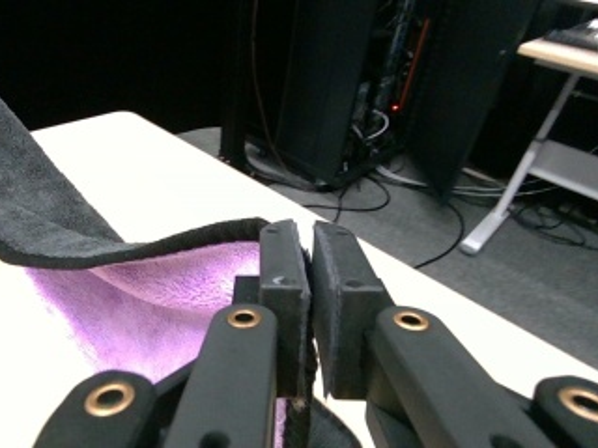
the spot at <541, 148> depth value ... 1.7 metres
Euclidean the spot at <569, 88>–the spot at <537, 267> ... 0.7 metres
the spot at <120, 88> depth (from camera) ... 1.5 metres
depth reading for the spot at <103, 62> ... 1.4 metres
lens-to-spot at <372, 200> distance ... 2.0 metres
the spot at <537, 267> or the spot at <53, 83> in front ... the spot at <53, 83>
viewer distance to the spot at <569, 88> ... 1.6 metres
